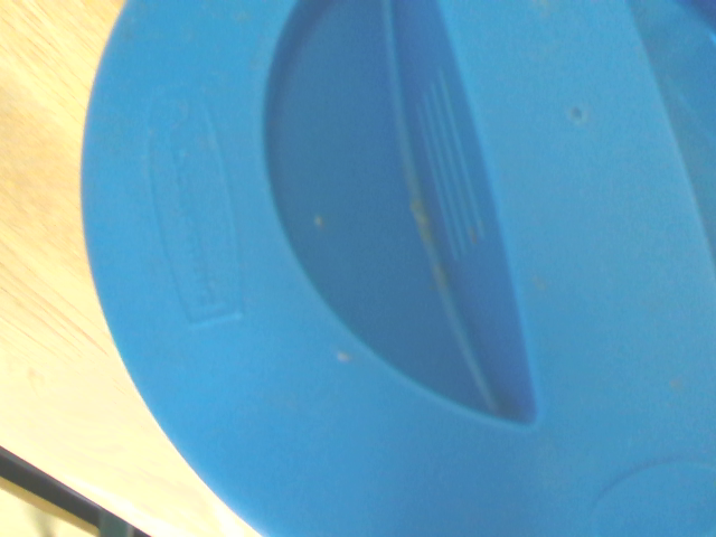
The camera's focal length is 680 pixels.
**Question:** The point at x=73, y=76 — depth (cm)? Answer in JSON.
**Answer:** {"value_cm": 29.4}

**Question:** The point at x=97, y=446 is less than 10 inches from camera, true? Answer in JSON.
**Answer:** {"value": false}

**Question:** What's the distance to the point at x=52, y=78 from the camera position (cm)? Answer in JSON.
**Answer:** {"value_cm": 29.1}

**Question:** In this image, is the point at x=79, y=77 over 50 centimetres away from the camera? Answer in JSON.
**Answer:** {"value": false}

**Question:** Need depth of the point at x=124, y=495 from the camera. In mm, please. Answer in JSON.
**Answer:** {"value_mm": 422}

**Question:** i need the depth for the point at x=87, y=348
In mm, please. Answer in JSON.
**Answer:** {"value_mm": 365}

